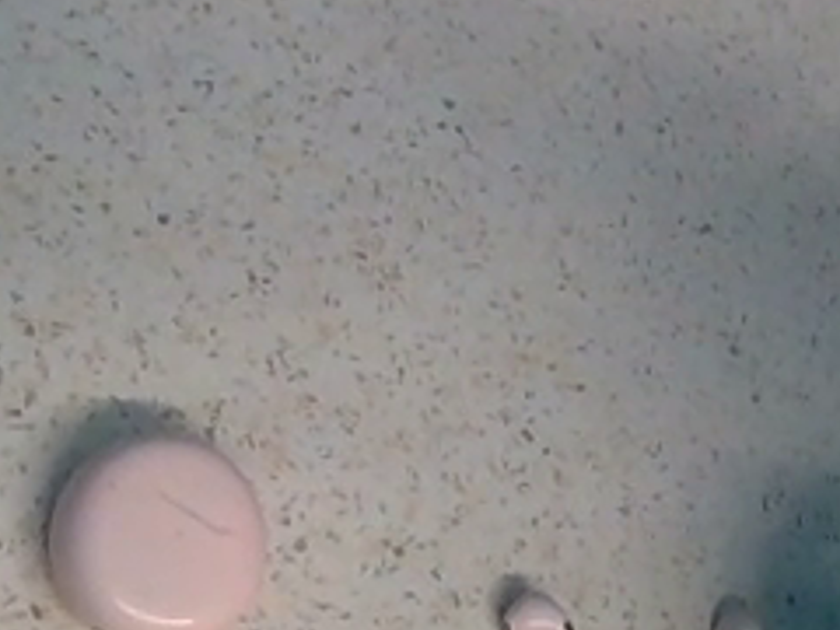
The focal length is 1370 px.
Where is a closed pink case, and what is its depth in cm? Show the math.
Position in the image: (159, 537)
Edge pixels: (46, 552), (262, 536)
Span in pixels = sqrt((262 - 46)^2 + (552 - 536)^2) = 217 px
Real span: about 4.8 cm
Depth = focal length * real span / span in pixels = 1370 * 4.8 / 217 = 30.3 cm
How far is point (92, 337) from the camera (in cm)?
32.8
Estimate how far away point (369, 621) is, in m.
0.347
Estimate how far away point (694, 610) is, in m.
0.413
